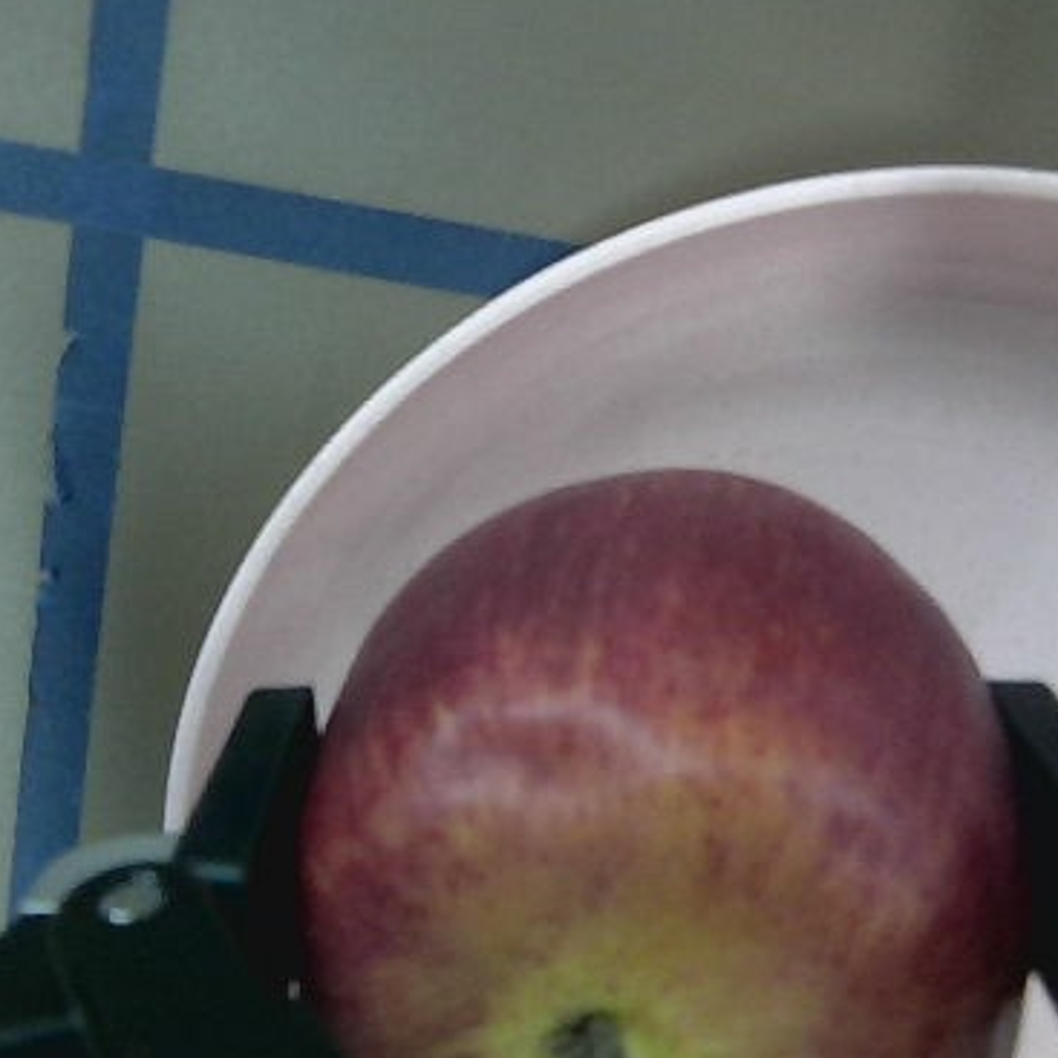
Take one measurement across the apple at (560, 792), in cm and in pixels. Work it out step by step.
True size ≈ 6.6 cm
Opposite edges: (312, 792), (1010, 792)
Size in the image = 1010 - 312 = 698 px
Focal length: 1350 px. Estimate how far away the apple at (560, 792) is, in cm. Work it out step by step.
Distance from the camera = focal length * true size / size in the image = 1350 * 6.6 / 698 = 12.8 cm
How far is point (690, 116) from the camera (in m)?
0.18
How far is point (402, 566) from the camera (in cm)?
18.2
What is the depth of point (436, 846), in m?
0.12
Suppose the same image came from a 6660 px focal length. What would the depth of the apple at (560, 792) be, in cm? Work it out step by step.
Distance from the camera = focal length * true size / size in the image = 6660 * 6.6 / 698 = 63.0 cm
